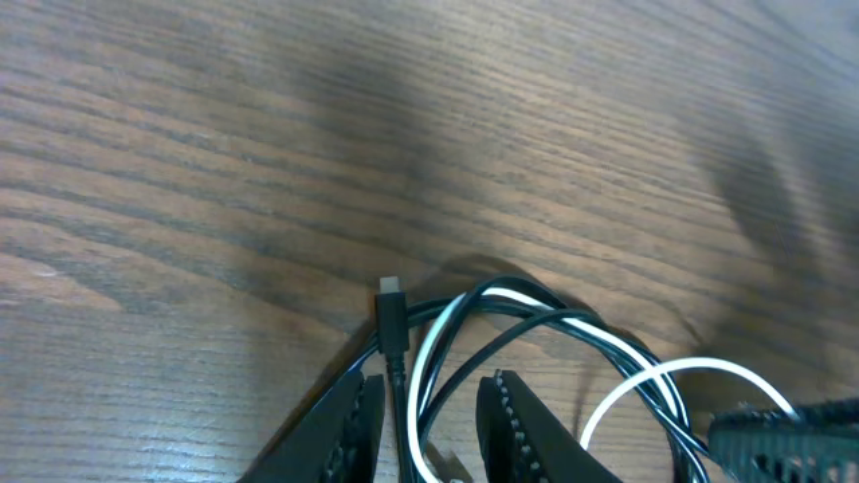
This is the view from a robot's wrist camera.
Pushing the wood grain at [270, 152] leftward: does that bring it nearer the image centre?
no
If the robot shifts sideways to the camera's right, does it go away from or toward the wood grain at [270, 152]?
away from
